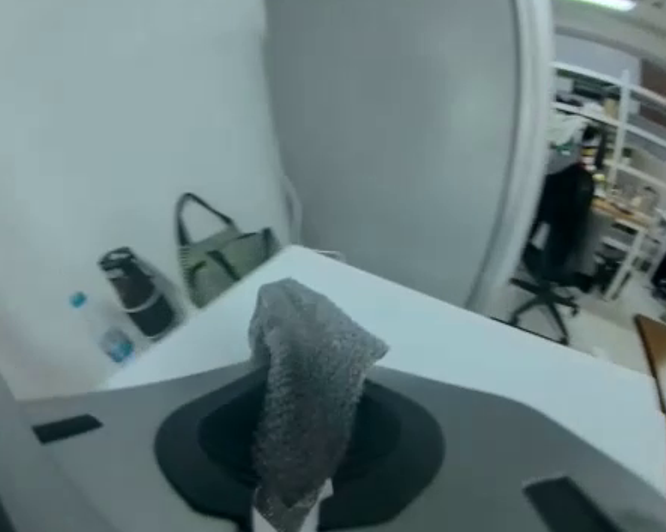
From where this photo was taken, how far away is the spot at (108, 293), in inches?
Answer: Looks like 14.8 in.
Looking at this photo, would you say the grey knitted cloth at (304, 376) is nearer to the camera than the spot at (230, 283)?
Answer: Yes.
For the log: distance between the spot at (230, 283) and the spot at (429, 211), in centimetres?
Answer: roughly 43.8 cm
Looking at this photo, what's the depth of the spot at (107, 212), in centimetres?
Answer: Depth: 33.4 cm.
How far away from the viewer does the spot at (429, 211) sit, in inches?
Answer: Maybe 17.7 in.
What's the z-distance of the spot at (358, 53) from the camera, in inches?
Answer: 13.8 in, roughly.
